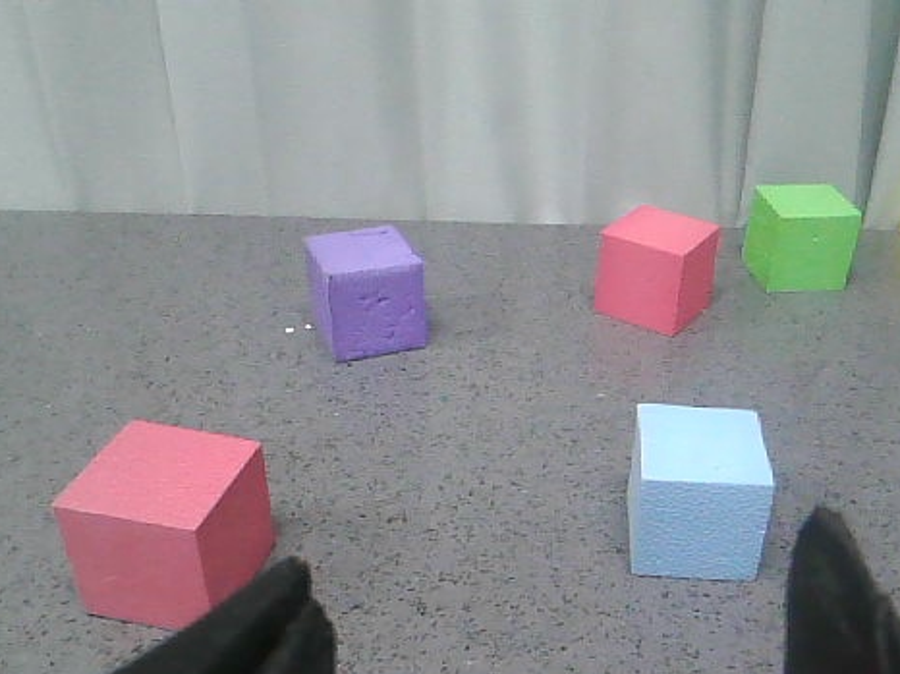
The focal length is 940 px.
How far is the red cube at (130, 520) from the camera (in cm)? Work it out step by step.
Real size: about 9.2 cm
Opposite edges: (52, 507), (271, 544)
Apparent size = sqrt((271 - 52)^2 + (544 - 507)^2) = 222 px
Distance = focal length * real size / apparent size = 940 * 9.2 / 222 = 39.0 cm
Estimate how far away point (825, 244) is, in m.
0.683
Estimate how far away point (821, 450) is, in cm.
54.0
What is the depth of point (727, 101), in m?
0.738
